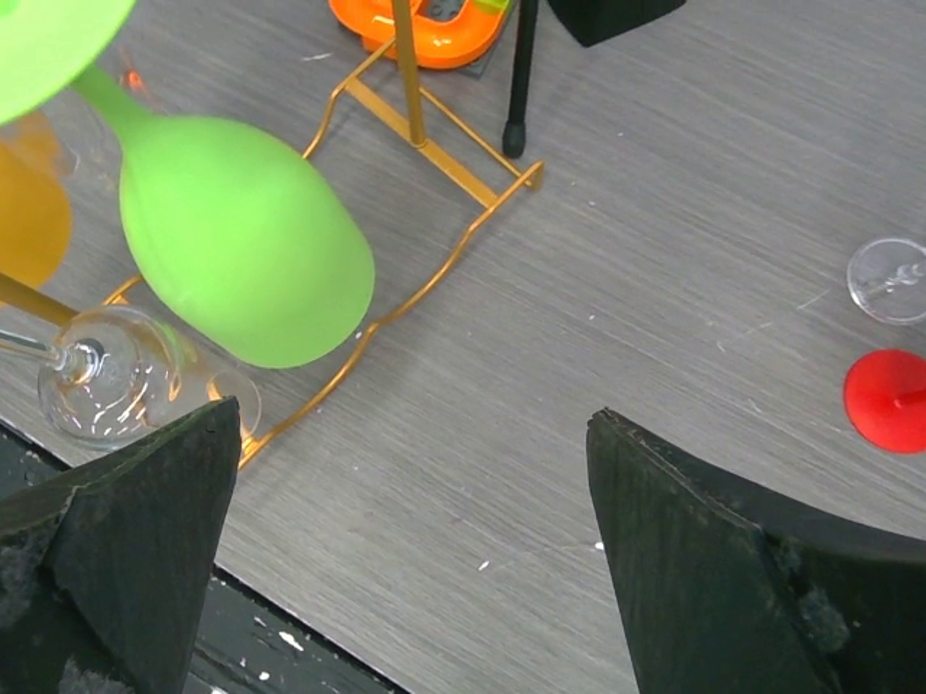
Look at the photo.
The sideways correction needed to align the end effector with the stem at (x=94, y=86) is 8.2 centimetres to the left.
The sideways correction needed to align the end effector with the red goblet at (x=900, y=396) is 34.3 centimetres to the right.
The stem at (x=94, y=86) sits 16.2 centimetres from the camera.
Along the camera's viewing axis, the red goblet at (x=900, y=396) is 43.8 centimetres out.
